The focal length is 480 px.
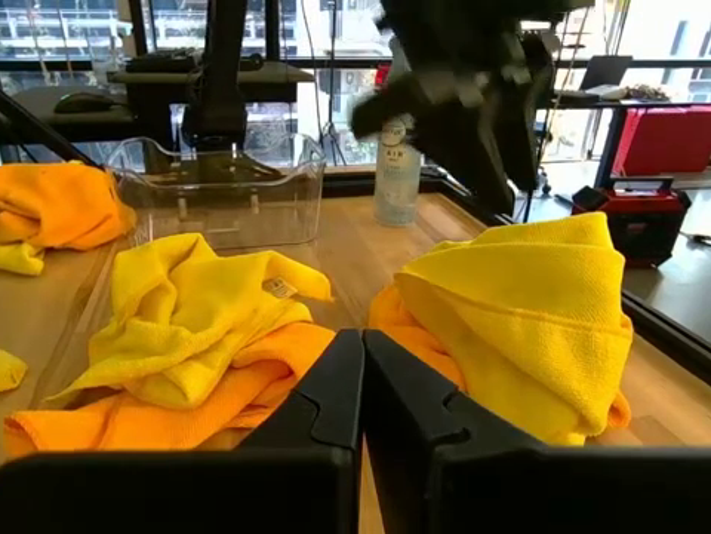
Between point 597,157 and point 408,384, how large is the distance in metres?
4.165

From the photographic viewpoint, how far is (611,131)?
10.788 feet

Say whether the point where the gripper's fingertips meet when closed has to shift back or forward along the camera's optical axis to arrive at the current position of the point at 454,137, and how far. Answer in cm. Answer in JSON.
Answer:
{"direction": "forward", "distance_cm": 17.5}

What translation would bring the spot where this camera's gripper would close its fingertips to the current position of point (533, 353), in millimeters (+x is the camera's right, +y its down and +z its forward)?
(105, 34, 189)

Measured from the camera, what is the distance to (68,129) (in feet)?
3.347

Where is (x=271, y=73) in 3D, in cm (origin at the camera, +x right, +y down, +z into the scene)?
(-21.0, -48.1, 118.3)

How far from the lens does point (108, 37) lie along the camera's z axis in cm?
332.6

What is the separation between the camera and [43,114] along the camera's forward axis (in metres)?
1.013

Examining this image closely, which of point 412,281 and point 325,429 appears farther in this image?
point 412,281

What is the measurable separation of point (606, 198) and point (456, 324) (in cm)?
246.8

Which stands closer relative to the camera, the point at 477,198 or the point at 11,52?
the point at 477,198

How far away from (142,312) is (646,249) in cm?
284.2

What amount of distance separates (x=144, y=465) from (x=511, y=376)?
0.313 meters

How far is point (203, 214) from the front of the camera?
0.547 meters

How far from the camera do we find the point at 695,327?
2.167 meters

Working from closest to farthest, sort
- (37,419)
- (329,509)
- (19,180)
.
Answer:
(329,509), (37,419), (19,180)

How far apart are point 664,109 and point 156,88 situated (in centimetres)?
376.3

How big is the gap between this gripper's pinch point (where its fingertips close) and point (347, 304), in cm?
36.7

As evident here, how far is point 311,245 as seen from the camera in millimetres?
603

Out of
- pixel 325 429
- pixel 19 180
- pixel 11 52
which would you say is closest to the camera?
pixel 325 429

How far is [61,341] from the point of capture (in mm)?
393

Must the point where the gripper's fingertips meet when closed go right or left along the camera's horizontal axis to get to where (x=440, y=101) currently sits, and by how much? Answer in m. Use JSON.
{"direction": "right", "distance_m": 0.041}

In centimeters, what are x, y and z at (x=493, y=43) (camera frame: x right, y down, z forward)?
(8.2, -13.3, 29.2)

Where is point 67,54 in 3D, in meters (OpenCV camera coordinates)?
(-2.090, -1.541, 3.310)

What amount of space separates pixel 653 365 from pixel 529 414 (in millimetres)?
167

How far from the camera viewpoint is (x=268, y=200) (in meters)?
0.557
